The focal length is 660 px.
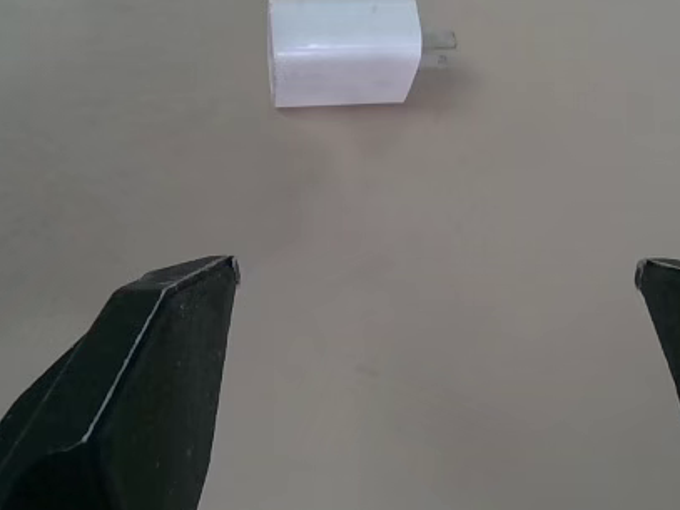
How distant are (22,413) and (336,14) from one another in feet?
0.534

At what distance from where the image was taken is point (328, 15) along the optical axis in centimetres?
19.7

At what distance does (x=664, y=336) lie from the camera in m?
0.093

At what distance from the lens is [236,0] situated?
230 millimetres

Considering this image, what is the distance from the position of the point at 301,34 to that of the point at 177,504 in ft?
0.495

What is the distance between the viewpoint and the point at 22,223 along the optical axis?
19.9cm

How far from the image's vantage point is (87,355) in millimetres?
68

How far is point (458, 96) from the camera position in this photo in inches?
9.07

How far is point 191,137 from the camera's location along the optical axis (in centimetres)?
21.3

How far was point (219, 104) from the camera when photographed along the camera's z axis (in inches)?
8.60

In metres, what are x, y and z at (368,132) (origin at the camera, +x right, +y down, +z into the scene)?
(0.010, -0.042, 0.223)

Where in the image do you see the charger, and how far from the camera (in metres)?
(343,49), 0.197 metres

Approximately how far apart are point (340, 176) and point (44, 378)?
6.18 inches

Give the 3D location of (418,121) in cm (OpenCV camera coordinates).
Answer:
(2.7, -4.7, 22.6)
